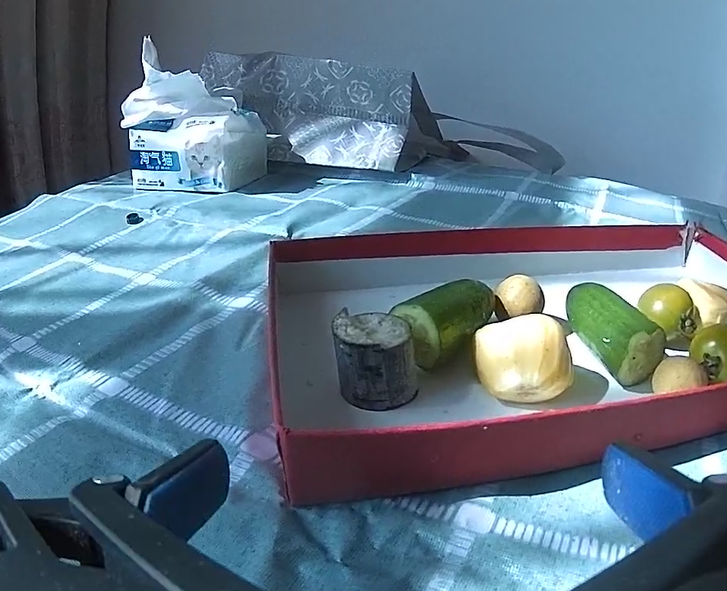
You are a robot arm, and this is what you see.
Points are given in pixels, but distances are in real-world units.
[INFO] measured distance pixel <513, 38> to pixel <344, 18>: 11 inches
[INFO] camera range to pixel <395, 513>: 7 inches
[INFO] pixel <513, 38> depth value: 30 inches
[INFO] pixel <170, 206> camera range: 20 inches
